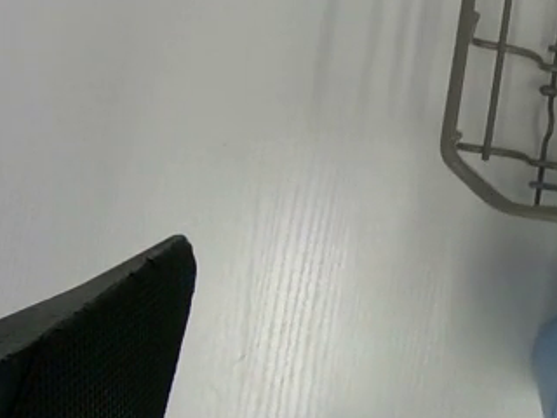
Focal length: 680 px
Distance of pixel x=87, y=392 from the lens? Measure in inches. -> 4in
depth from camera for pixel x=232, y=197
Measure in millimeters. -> 425mm
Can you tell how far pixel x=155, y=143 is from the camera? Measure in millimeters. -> 434mm
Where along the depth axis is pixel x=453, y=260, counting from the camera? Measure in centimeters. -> 40cm
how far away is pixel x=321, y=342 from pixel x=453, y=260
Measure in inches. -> 4in
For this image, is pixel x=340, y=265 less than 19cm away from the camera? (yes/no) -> no
